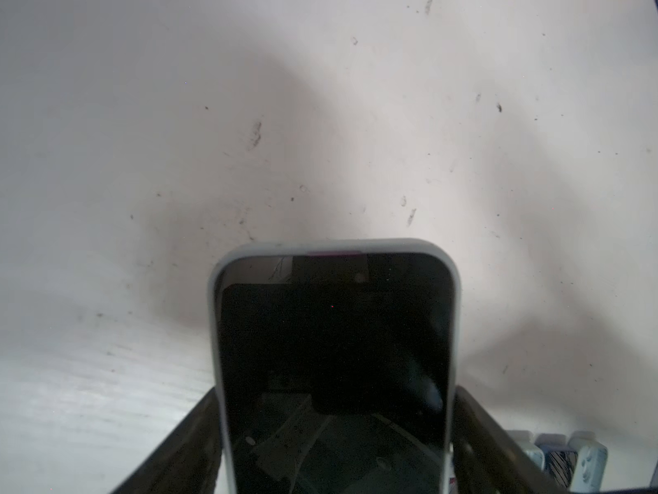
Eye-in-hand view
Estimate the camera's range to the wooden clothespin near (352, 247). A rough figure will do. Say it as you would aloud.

not in this picture

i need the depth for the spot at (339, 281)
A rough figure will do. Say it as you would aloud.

eight centimetres

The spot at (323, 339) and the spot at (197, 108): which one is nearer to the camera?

the spot at (323, 339)

